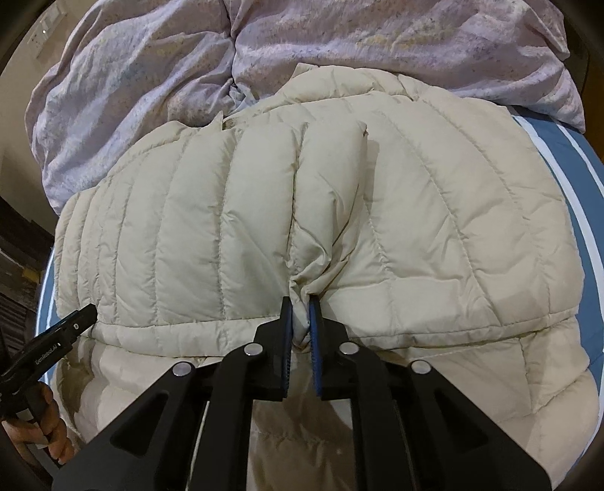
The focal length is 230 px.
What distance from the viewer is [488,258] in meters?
0.088

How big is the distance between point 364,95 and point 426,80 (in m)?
0.089

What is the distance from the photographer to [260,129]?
0.142 metres

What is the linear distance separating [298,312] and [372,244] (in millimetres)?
50

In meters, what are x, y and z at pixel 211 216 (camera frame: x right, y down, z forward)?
(-0.050, -0.015, 0.121)

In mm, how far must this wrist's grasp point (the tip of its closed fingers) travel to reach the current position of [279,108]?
185

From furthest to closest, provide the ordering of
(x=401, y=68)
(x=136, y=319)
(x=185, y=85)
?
(x=185, y=85)
(x=401, y=68)
(x=136, y=319)

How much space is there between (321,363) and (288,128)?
13.1 cm

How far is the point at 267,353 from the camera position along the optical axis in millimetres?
77

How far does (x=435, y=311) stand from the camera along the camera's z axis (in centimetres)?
9.3

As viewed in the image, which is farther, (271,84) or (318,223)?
(271,84)

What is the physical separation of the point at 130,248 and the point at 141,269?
0.077ft

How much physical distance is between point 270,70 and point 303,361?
0.288 meters

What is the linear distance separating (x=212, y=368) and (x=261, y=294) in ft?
0.160

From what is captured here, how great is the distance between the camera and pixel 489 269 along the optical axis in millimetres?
86

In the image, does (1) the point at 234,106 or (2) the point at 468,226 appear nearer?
(2) the point at 468,226

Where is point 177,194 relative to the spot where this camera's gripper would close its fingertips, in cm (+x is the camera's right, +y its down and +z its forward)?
(-8.1, -6.9, 0.3)

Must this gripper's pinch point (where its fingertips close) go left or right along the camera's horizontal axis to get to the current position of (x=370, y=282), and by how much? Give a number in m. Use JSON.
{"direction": "right", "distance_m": 0.033}

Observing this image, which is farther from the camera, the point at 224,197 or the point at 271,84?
the point at 271,84

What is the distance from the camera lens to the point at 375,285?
0.109m

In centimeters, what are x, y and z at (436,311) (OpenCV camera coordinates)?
(6.3, 3.1, 9.2)

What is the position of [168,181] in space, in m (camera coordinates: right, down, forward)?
(-0.097, -0.045, 0.144)

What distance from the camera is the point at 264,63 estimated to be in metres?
0.211

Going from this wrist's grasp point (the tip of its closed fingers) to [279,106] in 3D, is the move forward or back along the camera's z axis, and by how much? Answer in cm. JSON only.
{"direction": "forward", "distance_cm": 7.3}

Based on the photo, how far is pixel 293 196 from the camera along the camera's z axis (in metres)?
0.116

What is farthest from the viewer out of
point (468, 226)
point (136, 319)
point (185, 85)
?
point (185, 85)

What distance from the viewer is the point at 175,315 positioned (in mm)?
115
